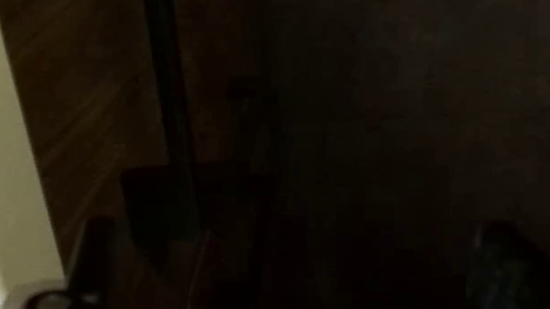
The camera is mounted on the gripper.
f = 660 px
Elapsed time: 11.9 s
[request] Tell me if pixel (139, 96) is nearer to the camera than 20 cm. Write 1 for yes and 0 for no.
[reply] 0
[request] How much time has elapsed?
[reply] The elapsed time is 11.9 s.
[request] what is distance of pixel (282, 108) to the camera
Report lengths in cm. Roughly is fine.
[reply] Somewhere near 111 cm.
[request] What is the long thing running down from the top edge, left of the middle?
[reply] It looks like a dark, straight bar or pole, though it's too dim to say exactly what it belongs to.
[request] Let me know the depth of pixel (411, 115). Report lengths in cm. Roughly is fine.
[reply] 109 cm from the camera.
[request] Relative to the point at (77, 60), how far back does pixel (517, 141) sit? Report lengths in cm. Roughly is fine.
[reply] That's about 86 cm.
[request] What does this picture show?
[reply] It is a very dark, blurry close view of brownish surfaces and shadowy shapes, with a pale strip along the left side.
